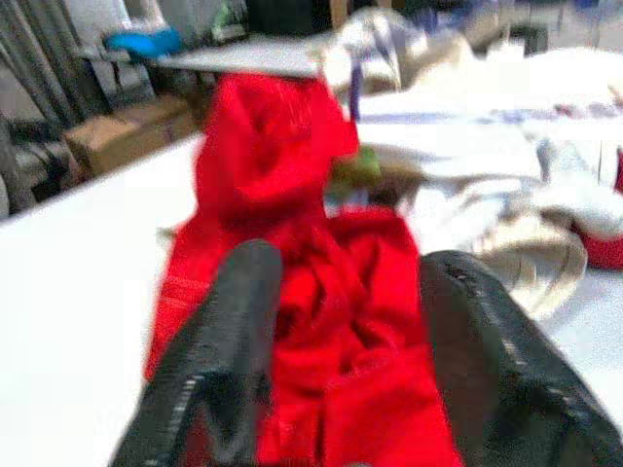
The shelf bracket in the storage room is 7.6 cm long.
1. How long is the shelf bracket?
7.6 cm
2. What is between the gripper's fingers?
Red fabric is between the fingers, though it's unclear whether they are gripping it.
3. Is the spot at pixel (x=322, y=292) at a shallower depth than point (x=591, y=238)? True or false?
True.
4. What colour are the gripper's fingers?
Dark grey or black
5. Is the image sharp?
No, the image is blurry, especially in the background.
